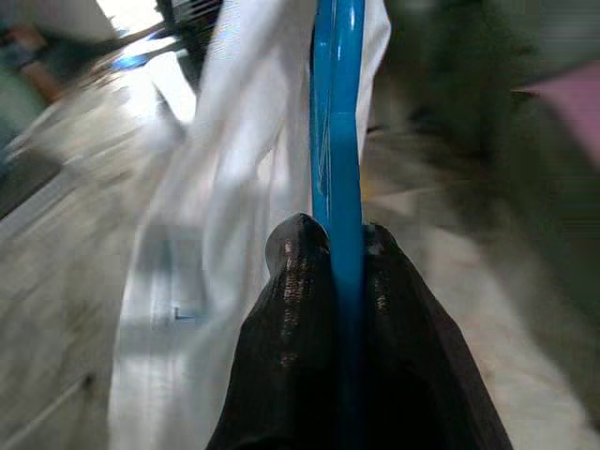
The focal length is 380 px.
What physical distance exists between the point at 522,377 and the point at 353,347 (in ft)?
2.865

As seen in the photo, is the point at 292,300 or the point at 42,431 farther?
the point at 42,431

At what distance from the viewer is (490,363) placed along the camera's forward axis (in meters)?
0.781

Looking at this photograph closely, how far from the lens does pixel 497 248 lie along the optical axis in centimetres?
89.3

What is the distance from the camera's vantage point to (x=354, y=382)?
0.066m

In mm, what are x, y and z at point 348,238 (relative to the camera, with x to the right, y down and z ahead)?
(10, 3, 74)

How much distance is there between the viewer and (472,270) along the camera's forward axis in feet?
2.876

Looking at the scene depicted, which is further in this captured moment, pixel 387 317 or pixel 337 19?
pixel 337 19

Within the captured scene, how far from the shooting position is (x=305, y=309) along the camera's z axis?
0.208ft

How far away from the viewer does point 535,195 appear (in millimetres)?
735

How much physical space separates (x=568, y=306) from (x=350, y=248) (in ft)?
3.051

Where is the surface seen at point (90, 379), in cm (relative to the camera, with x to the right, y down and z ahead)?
(-51.6, 39.3, 94.6)

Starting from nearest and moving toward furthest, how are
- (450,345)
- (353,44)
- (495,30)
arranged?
(450,345) → (353,44) → (495,30)

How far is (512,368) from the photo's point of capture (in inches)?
30.35

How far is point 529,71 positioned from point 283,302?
0.844 metres

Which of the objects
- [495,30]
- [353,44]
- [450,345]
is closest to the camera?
[450,345]

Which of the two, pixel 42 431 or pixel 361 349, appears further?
pixel 42 431

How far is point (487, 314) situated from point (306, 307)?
0.879m

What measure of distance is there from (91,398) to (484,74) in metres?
1.166

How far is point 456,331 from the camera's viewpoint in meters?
0.064

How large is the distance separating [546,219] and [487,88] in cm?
30.7

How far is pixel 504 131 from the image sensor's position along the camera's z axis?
2.628 ft

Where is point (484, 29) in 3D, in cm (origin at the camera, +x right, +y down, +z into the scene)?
(37.8, -39.0, 77.3)
